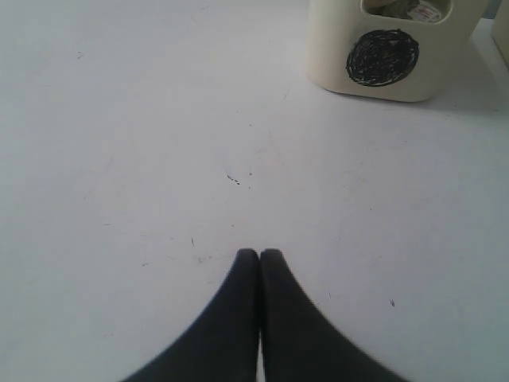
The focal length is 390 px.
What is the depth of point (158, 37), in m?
0.489
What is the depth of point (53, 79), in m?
0.393
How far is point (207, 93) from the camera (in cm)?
40.3
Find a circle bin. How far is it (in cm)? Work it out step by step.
Pixel: (364, 53)
Edge pixels: (308, 50), (460, 50)
Size in pixels = 460 − 308 = 152 px
Real size ≈ 13.6 cm
Depth = focal length × real size / size in pixels = 390 × 13.6 / 152 = 34.9 cm
